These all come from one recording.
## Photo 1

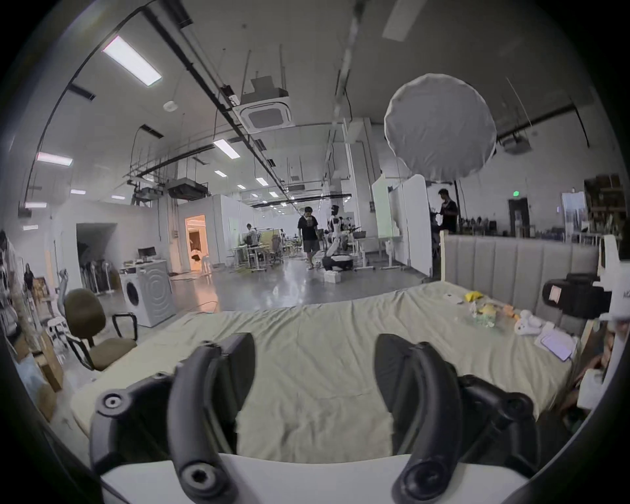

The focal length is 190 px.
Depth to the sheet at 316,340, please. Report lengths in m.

~0.690 metres

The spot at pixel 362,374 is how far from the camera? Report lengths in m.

~0.467 metres

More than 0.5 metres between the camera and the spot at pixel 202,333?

yes

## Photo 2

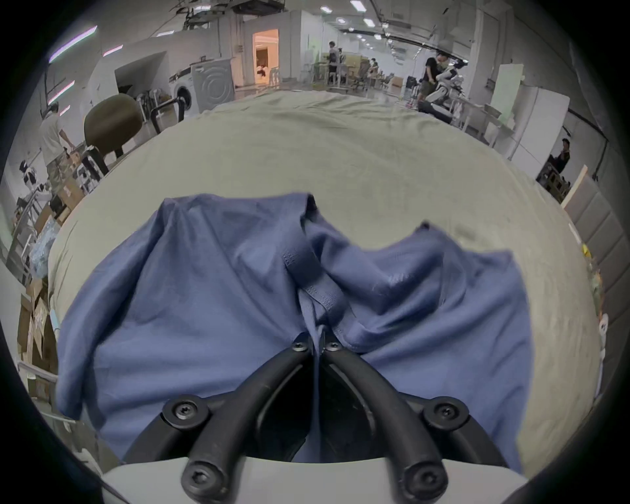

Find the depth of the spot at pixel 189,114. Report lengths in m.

~1.304 metres

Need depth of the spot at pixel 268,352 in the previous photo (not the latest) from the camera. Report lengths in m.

~0.622 metres

